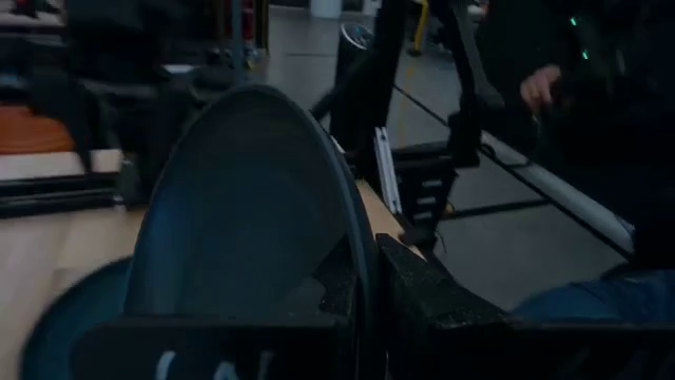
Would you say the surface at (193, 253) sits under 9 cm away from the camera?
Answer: No.
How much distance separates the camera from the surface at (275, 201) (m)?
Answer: 0.157 m.
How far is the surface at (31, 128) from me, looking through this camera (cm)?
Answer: 177.1 cm.
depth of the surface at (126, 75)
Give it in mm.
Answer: 278 mm.
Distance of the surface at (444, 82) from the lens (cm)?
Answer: 440.6 cm.
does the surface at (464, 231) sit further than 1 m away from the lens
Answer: Yes.
